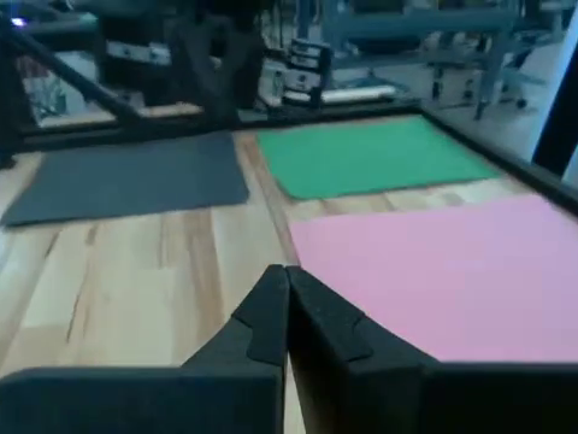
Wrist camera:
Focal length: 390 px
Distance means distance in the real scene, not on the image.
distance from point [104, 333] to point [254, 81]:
0.239 m
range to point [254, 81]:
0.304 m
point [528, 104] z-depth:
3.457 m
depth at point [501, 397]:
0.038 m
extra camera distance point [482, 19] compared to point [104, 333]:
2.626 m
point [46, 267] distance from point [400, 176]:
0.448 m
